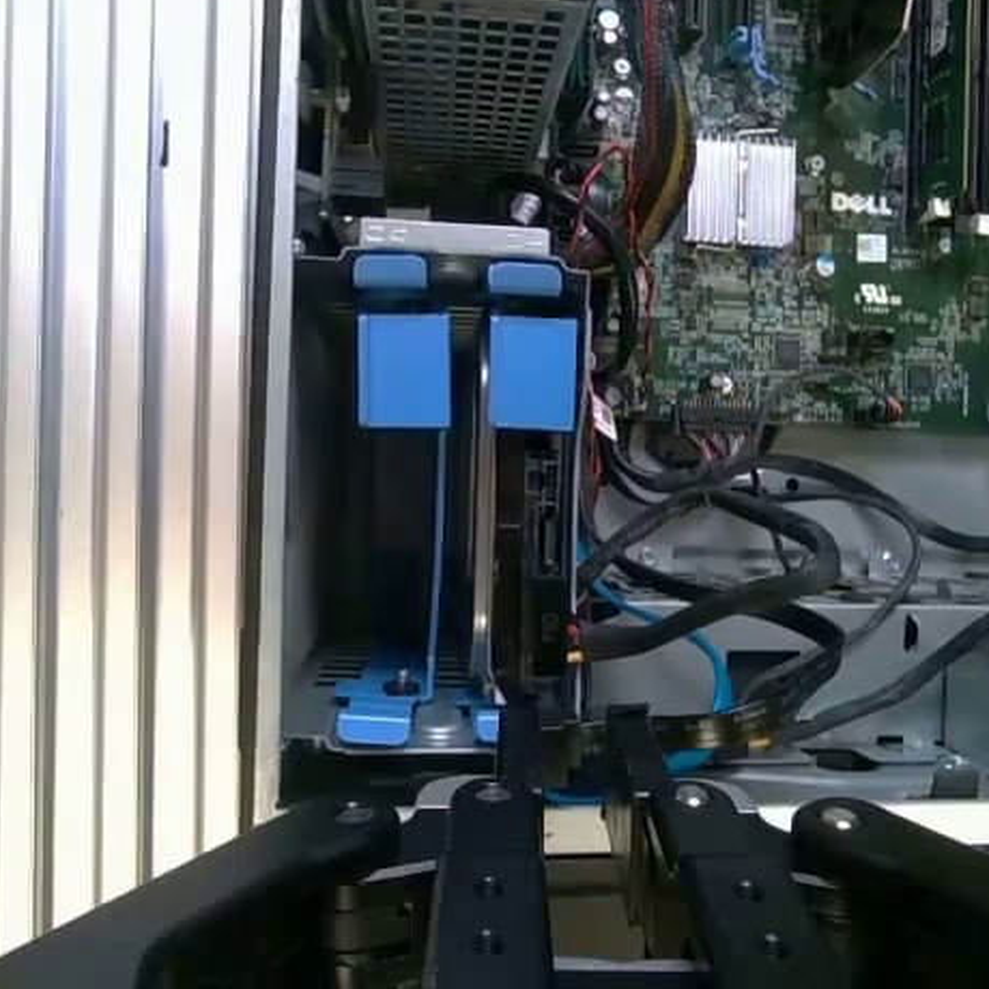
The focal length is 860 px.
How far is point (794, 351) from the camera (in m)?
0.345
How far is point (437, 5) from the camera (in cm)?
19.5
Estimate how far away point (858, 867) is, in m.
0.091
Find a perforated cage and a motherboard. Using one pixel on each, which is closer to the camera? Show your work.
Perforated cage: pixel (471, 63), depth ≈ 22.2 cm
Motherboard: pixel (944, 259), depth ≈ 35.3 cm
Depths: 22.2 < 35.3
Closer to the camera: perforated cage
